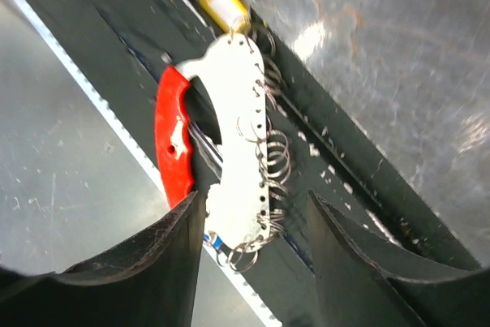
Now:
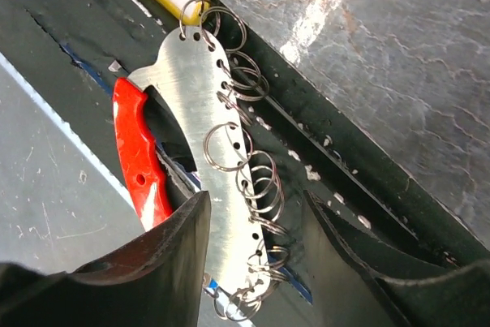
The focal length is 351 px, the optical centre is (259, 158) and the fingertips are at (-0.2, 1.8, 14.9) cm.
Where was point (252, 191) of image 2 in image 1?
[266, 161]
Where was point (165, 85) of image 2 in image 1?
[208, 77]
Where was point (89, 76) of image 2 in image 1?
[140, 63]
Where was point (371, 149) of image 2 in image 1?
[356, 136]
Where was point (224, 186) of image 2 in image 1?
[244, 155]
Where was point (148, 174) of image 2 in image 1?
[179, 145]
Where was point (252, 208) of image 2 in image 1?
[264, 174]
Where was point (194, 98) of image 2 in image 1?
[231, 89]
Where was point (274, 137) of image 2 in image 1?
[288, 122]
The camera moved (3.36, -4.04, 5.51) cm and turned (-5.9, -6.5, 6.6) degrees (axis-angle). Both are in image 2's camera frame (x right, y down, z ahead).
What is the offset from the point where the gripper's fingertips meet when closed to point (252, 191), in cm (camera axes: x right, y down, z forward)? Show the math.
Match in image 1: (266, 161)
Lens distortion: small
Corrected for the turn = (266, 161) rotated by (5.9, 6.5, -6.6) degrees = (304, 122)
Parallax in y = 122 - 191 = -69 px
Pixels from centre = 122 - 158 = -36 px
Depth = (focal length · move down - pixels from centre · move ahead) / parallax = (351 · (-4.04) - (-36) · 5.51) / (-69) = (-1418.04 - (-198.36)) / (-69) = -1219.68 / (-69) = 17.7 cm
Right of the camera = (x - centre x) · depth / focal length = (252 - 259) · 17.7 / 351 = -0.4 cm
Down from the camera = (y - centre y) · depth / focal length = (191 - 158) · 17.7 / 351 = 1.7 cm
Offset = (right, down, depth) - fingertips = (-0.4, 1.7, 17.7) - (-0.2, 1.8, 14.9) = (-0.2, -0.1, 2.8) cm
Between the fingers? no
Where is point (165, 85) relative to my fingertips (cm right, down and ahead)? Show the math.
Match in image 1: (208, 77)
Lens distortion: small
Corrected for the turn = (208, 77) rotated by (5.9, 6.5, -6.6) degrees = (236, 43)
Parallax in x = 236 - 165 = 71 px
Pixels from centre = 236 - 259 = -23 px
Depth = (focal length · move right - pixels from centre · move ahead) / parallax = (351 · 3.36 - (-23) · 5.51) / 71 = (1179.36 - (-126.73)) / 71 = 1306.09 / 71 = 18.4 cm
Right of the camera = (x - centre x) · depth / focal length = (165 - 259) · 18.4 / 351 = -4.9 cm
Down from the camera = (y - centre y) · depth / focal length = (85 - 158) · 18.4 / 351 = -3.8 cm
Offset = (right, down, depth) - fingertips = (-4.9, -3.8, 18.4) - (-0.2, 1.8, 14.9) = (-4.7, -5.6, 3.5) cm
Between the fingers? no
